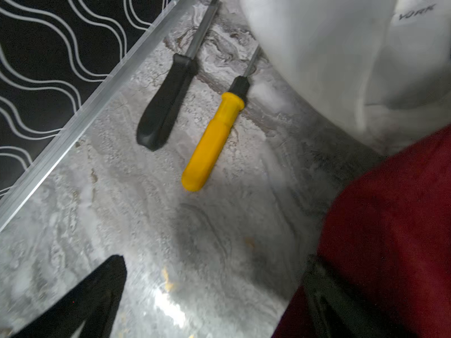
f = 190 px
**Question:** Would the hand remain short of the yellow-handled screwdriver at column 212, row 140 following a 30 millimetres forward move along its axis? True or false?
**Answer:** true

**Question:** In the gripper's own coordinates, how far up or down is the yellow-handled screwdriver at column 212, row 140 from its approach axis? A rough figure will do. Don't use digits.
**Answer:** up by thirty-seven millimetres

